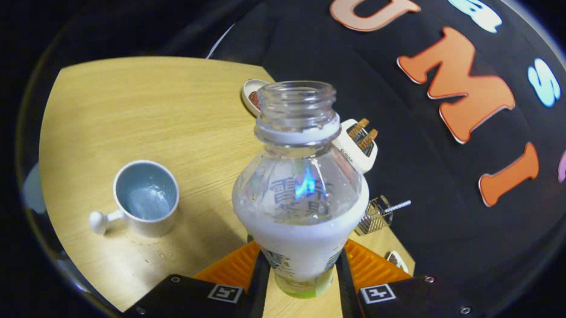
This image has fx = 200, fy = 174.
Along the optical axis, the spot at (369, 147) is offset behind the pale blue cup at (146, 197) by 24.7 centimetres.
The wooden table at (155, 109) sits 33.4 centimetres from the camera.
From the viewpoint of this photo, the spot at (422, 229) is 54.9 centimetres away.
Measured point to point, the pale blue cup at (146, 197) and the wooden table at (155, 109) are 22.0 centimetres apart.
The distance separating the spot at (301, 130) and the spot at (223, 207) is roughly 28.1 centimetres.
From the viewpoint of this photo, the spot at (301, 130) is 6.9 centimetres away.
